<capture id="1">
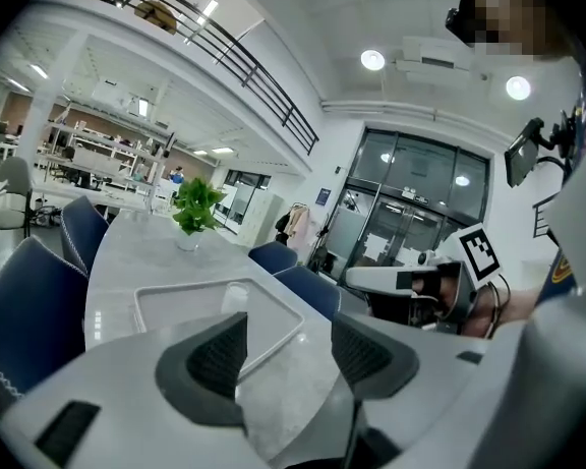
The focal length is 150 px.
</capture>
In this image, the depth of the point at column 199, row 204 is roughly 1.7 ft.
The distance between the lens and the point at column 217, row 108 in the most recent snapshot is 7.1 ft.
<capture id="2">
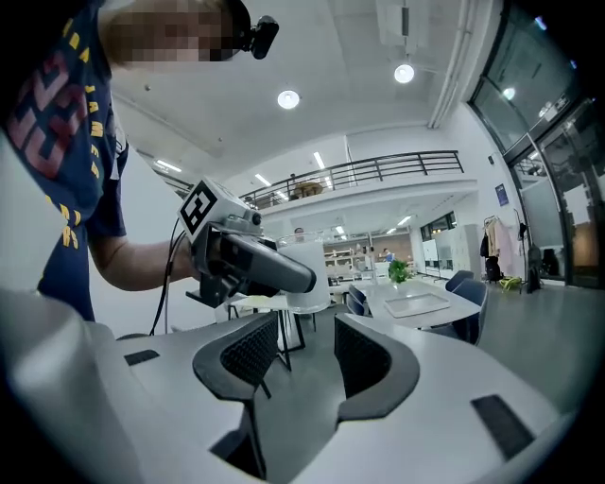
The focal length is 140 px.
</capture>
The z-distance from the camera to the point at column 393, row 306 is 2.7 ft.
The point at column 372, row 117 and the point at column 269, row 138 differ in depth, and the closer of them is the point at column 372, row 117.
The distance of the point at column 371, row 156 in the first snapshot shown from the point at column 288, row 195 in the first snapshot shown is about 8.8 ft.
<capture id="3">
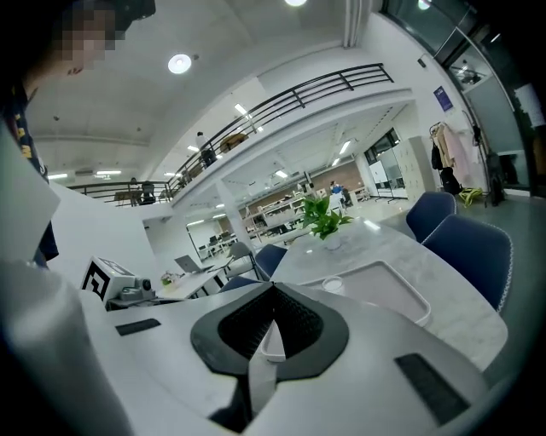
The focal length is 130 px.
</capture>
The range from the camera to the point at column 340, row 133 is 9.6 ft.
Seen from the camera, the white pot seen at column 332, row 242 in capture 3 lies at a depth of 2.1 ft.
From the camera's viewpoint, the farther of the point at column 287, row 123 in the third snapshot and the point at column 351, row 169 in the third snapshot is the point at column 351, row 169 in the third snapshot.
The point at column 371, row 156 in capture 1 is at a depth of 12.5 ft.
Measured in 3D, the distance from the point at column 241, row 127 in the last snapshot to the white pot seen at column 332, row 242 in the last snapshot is 12.4 ft.
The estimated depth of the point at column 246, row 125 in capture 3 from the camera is 9.9 ft.
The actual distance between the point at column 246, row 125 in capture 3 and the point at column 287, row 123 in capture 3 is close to 4.4 ft.
